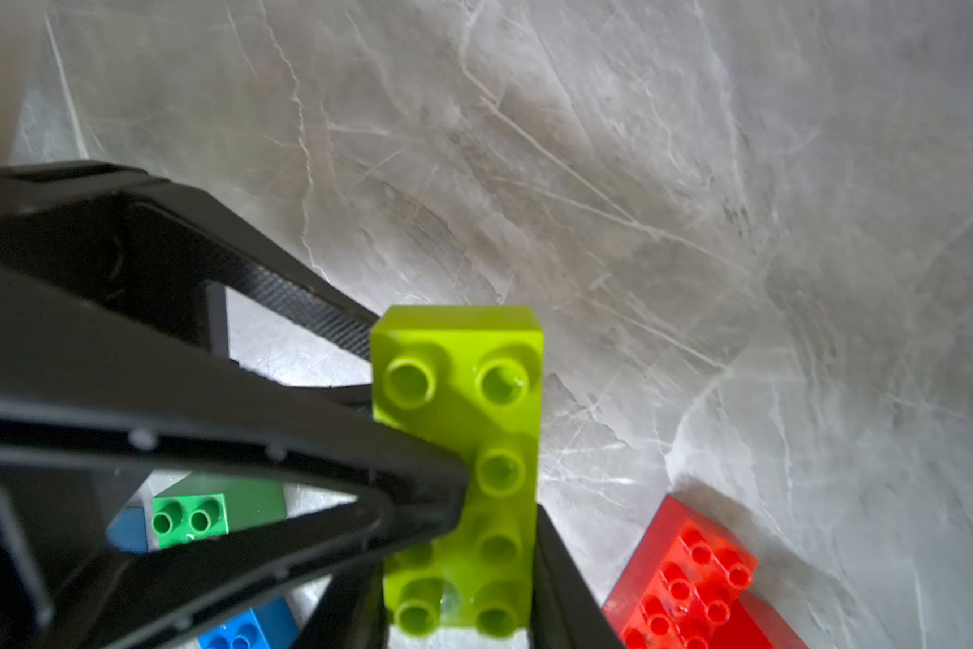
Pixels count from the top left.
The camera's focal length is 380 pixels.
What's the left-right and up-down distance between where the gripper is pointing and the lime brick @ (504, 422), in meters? 0.008 metres to the right, 0.037 metres up
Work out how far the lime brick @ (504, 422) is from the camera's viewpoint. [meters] 0.073 metres
